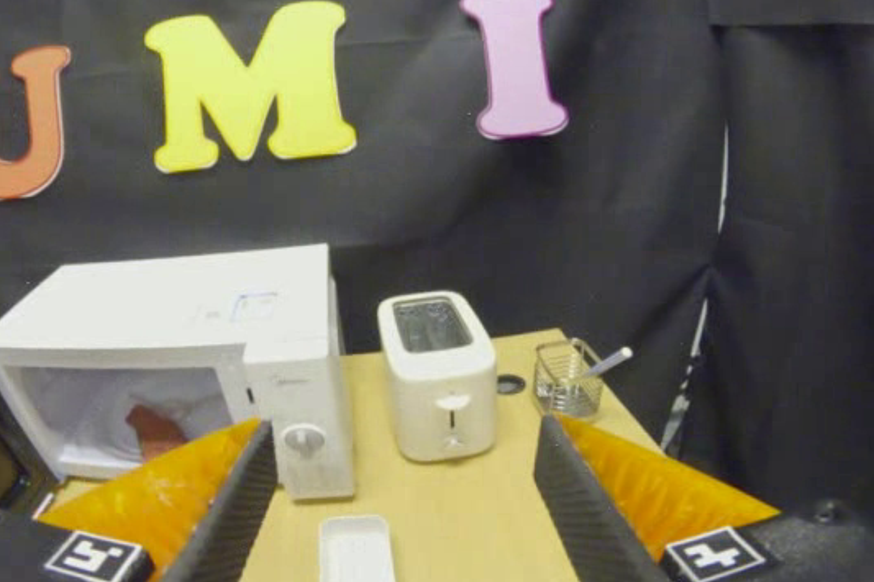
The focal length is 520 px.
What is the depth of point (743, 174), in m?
0.868
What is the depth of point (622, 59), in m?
0.885
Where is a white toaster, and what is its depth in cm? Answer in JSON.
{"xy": [433, 340], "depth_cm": 64.6}
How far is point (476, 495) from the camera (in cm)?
54.5
